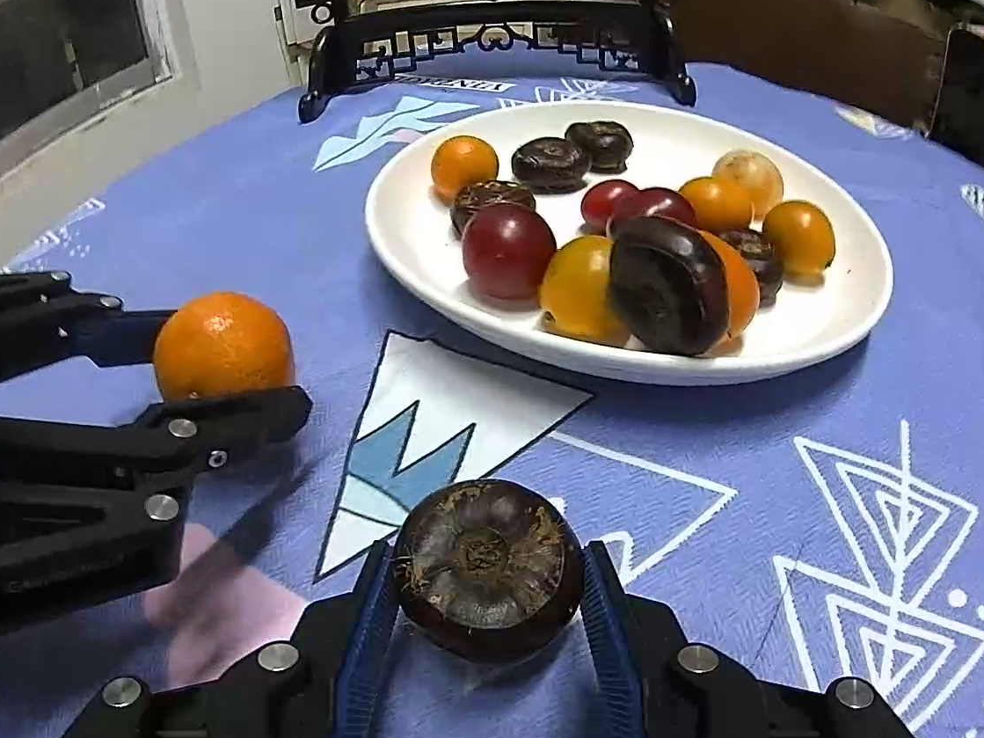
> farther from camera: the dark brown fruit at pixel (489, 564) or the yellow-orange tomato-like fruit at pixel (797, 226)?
It's the yellow-orange tomato-like fruit.
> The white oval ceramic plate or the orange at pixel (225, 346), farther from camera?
Looks like the white oval ceramic plate.
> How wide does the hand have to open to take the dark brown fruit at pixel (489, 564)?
Maybe 4.0 centimeters.
